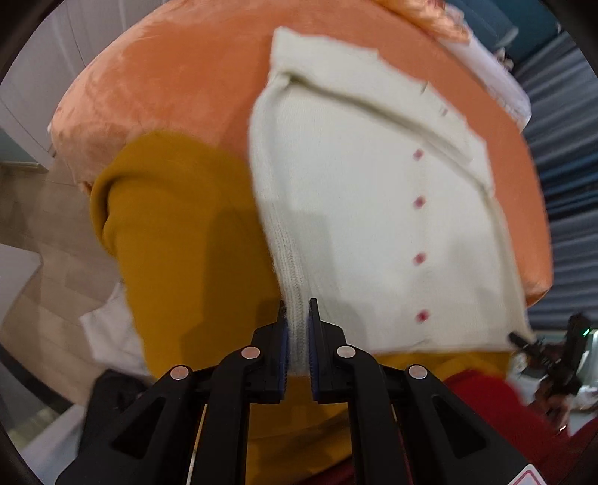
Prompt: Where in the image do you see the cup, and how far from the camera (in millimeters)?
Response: no cup in this image

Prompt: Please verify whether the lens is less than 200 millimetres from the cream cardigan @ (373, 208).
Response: no

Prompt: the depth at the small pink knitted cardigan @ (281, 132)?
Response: small pink knitted cardigan not visible

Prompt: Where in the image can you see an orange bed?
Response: (179, 82)

